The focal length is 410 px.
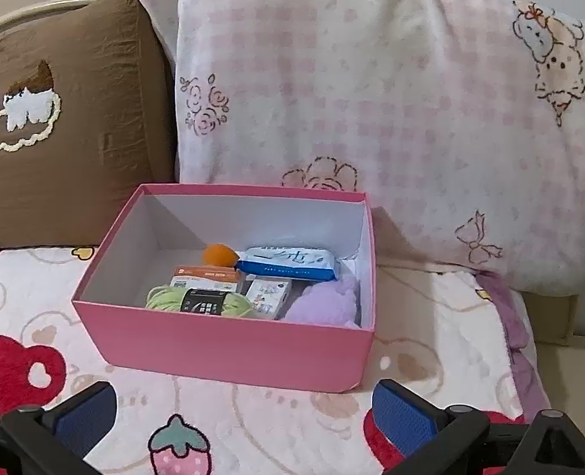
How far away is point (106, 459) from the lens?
332 mm

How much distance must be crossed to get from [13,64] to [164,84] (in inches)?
9.59

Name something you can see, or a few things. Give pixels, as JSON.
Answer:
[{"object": "yarn", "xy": [197, 302]}]

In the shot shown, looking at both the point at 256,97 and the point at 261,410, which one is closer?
the point at 261,410

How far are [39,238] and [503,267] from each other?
2.191 ft

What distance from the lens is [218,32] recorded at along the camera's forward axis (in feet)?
1.410

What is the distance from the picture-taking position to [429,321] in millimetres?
467

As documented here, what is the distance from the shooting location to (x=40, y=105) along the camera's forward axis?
1.546 feet

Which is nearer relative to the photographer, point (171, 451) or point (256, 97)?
point (171, 451)

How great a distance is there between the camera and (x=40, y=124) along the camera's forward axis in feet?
1.571

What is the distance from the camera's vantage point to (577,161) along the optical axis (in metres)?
0.431

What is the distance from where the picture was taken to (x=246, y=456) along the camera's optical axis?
34.6 centimetres

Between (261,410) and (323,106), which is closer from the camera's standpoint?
(261,410)

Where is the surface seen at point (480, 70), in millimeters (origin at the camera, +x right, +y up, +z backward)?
(214, 191, -409)

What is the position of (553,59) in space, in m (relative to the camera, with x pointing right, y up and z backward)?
(0.311, 0.218, -0.389)

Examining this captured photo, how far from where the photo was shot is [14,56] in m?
0.480

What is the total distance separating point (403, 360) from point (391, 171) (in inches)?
8.60

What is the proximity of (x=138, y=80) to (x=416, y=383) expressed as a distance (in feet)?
1.578
